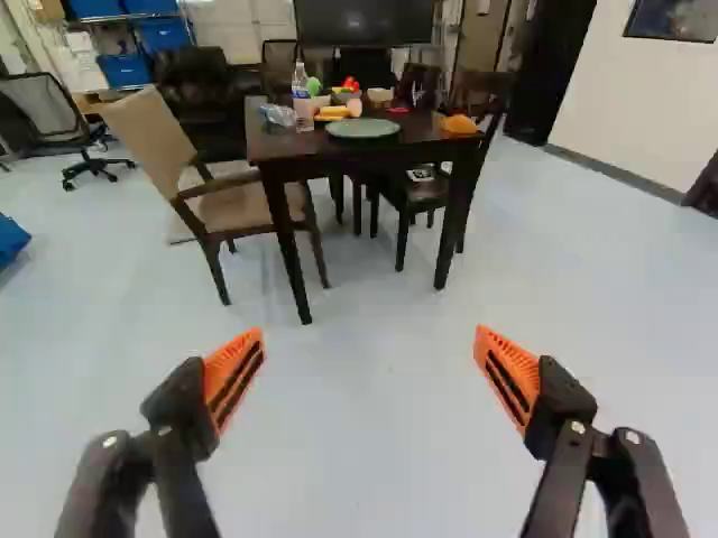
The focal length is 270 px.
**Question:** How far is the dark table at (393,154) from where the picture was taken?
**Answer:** 819 mm

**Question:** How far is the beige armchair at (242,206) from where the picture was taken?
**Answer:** 1115 mm

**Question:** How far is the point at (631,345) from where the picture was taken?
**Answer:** 1099 mm

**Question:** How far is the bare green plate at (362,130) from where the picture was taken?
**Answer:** 893 mm

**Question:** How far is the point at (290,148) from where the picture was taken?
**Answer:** 760 mm

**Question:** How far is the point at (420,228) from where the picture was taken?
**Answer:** 1771 mm

